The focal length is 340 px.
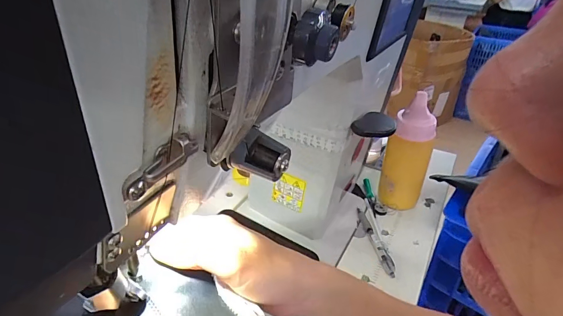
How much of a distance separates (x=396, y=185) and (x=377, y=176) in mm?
107

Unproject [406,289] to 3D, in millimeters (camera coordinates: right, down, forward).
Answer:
(166, 174, 450)

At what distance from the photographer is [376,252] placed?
0.506 meters

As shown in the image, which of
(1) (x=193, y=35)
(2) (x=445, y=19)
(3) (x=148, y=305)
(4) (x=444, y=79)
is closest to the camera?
(1) (x=193, y=35)

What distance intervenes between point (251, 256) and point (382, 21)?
0.832ft

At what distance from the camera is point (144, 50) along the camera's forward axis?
10.6 cm

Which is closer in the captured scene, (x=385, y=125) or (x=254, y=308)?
(x=254, y=308)

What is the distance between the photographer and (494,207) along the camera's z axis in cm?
7.6

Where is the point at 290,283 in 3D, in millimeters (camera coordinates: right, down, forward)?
(6, 89, 241)

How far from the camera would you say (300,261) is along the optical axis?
26.1cm

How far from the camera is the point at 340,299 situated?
0.262 meters

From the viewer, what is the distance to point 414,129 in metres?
0.501

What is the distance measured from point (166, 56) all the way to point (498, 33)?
9.334ft

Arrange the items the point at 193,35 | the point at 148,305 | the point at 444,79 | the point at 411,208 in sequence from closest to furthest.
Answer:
the point at 193,35, the point at 148,305, the point at 411,208, the point at 444,79

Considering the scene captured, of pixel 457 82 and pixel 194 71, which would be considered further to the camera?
pixel 457 82

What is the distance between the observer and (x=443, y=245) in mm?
548

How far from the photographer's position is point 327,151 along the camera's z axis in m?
0.420

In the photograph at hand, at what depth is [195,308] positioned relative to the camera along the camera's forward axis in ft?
0.745

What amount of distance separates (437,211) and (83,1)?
1.972ft

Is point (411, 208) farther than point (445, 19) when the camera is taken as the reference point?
No

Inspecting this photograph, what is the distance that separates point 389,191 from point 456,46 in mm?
1951

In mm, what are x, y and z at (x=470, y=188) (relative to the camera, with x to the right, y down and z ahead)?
(304, 49, 547)

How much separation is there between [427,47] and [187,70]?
2.183 m
